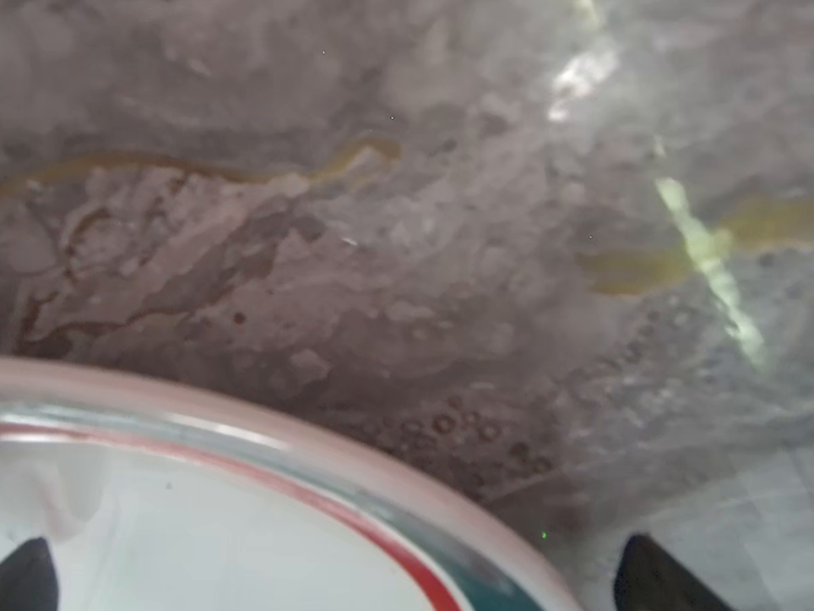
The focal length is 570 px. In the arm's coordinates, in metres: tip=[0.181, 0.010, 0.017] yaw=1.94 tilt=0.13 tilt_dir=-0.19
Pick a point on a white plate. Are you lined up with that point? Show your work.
White plate: at (302, 608)
Where the gripper would land: (327, 550)
Gap right in the picture ≈ -0.006 m
Gap up in the picture ≈ -0.020 m
Picture right, in the arm's axes = (cos(yaw), sin(yaw)) = (cos(1.94), sin(1.94)) = (-0.361, 0.933)
Picture up, in the arm's axes = (-sin(yaw), cos(yaw)) = (-0.933, -0.361)
Move = gap right * picture right + gap up * picture up = -0.006 * (-0.361, 0.933) + (-0.020) * (-0.933, -0.361) = (0.021, 0.002) m
Goal = tip + move = (0.181, 0.010) + (0.021, 0.002) = (0.202, 0.012) m
Distance to move = sqrt(0.021^2 + 0.002^2) = 0.021 m
Lined up (within 0.02 m)? 0.021 >= 0.02, so no
